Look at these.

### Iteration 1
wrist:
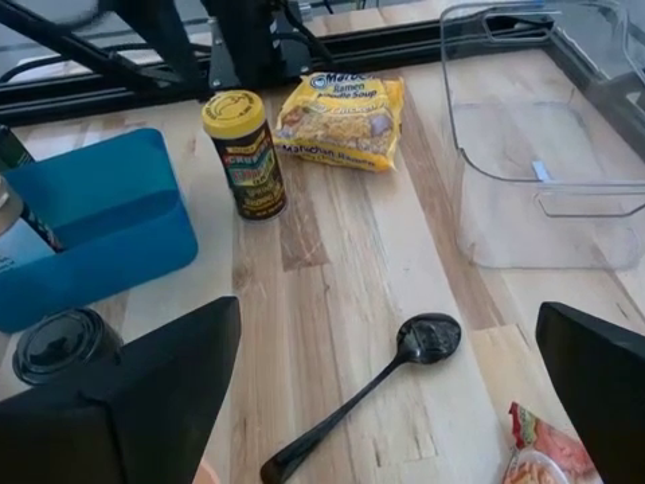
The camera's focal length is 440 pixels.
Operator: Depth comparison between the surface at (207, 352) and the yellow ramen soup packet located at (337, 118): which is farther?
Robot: the yellow ramen soup packet located at (337, 118)
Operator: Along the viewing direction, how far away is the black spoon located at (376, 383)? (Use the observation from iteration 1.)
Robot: approximately 0.295 meters

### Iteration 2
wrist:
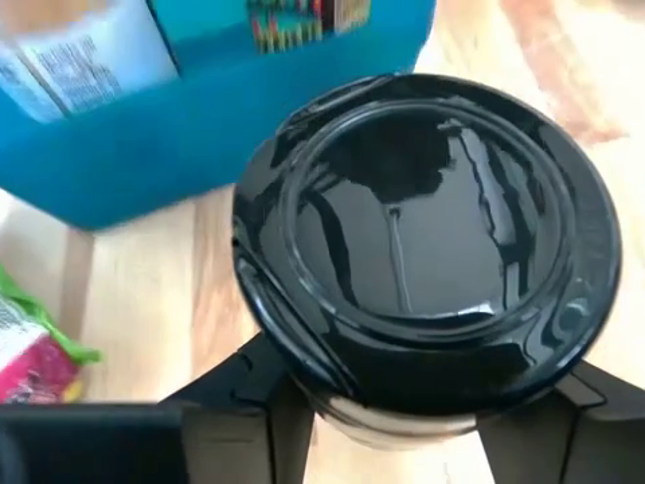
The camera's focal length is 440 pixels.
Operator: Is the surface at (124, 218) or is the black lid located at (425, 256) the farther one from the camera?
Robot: the surface at (124, 218)

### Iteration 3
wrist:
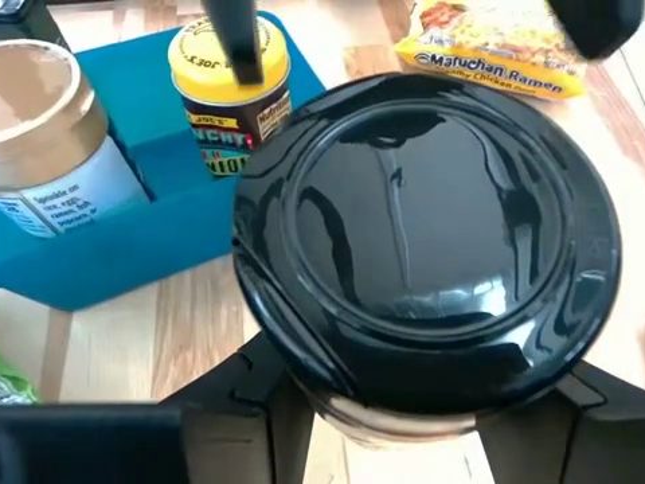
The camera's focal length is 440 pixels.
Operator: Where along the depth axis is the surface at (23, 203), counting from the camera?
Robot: approximately 0.178 meters
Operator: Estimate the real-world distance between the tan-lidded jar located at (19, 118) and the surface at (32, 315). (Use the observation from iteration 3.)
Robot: approximately 0.125 meters
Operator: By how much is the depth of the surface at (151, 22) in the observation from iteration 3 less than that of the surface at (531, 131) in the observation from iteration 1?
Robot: 0.069 meters
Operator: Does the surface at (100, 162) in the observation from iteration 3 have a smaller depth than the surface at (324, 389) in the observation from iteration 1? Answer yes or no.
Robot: yes
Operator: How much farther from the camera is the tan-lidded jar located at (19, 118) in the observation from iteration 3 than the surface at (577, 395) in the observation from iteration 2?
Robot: 0.104 meters
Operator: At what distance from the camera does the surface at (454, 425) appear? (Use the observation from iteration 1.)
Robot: approximately 0.278 meters
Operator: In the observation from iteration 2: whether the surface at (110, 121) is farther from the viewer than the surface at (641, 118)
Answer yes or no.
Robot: no
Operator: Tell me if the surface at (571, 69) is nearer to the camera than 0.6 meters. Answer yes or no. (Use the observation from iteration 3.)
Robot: yes
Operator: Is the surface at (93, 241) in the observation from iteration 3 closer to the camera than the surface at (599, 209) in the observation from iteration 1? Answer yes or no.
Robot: yes
